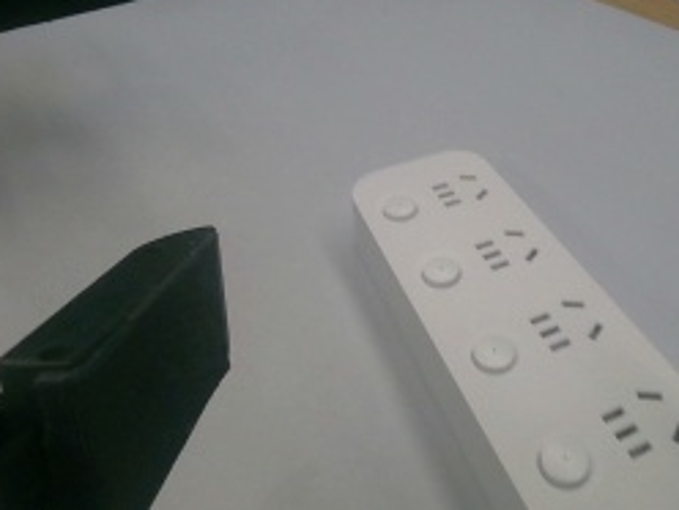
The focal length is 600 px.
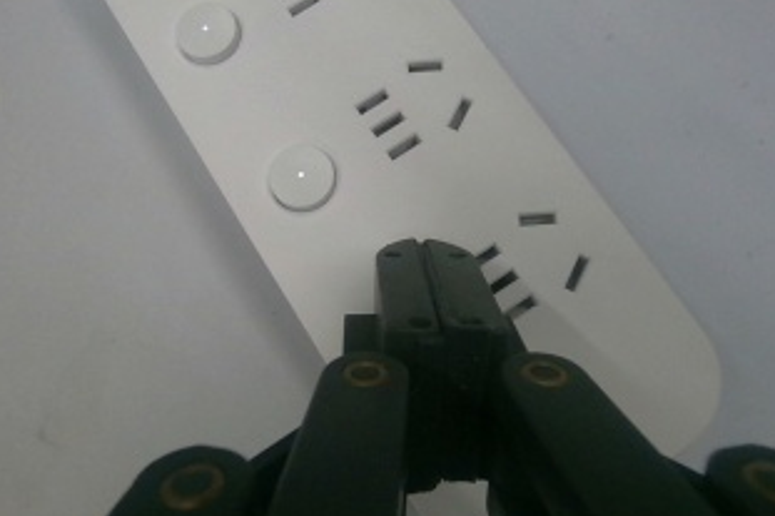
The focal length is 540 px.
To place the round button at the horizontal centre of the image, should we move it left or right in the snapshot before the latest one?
left
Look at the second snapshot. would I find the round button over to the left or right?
left
